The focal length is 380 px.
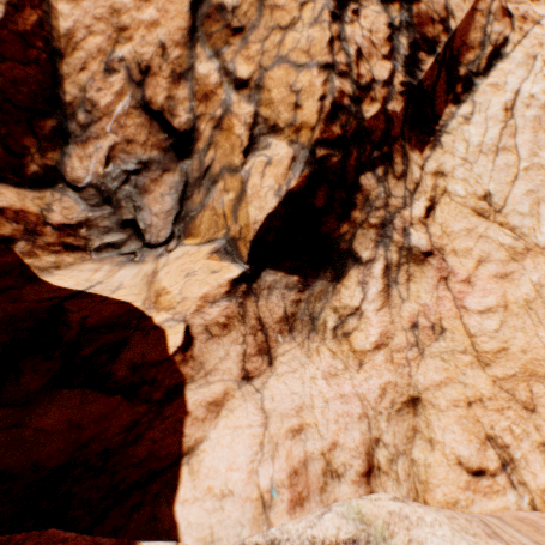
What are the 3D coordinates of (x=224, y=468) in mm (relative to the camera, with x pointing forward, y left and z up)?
(6964, 898, -3733)

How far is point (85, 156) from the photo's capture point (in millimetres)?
13877

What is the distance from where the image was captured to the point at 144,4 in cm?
1347

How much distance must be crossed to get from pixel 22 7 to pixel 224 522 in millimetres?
16156

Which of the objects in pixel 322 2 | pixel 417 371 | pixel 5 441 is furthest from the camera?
pixel 322 2

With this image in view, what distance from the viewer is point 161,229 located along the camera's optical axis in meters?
13.1

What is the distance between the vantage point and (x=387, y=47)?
12004 millimetres

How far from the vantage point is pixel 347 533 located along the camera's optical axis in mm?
5153

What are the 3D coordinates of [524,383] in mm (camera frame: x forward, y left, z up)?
(9403, -6671, -2963)

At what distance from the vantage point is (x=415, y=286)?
10.8 m

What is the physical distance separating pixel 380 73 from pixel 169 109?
653 centimetres

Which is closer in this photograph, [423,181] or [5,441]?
[5,441]

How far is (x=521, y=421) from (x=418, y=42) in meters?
11.6

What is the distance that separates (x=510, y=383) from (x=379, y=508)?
6176 millimetres

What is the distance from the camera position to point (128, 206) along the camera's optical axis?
530 inches

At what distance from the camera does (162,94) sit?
42.7 ft

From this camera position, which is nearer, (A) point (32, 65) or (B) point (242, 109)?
(B) point (242, 109)

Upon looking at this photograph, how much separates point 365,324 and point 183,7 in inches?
435

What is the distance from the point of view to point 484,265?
11070 millimetres

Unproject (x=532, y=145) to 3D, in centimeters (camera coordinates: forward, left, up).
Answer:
(1290, -884, 425)

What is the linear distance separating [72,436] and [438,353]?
8.56 m

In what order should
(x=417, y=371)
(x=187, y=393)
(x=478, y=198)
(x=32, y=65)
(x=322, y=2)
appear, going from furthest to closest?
(x=32, y=65) → (x=478, y=198) → (x=322, y=2) → (x=417, y=371) → (x=187, y=393)

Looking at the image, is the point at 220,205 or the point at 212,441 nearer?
the point at 212,441
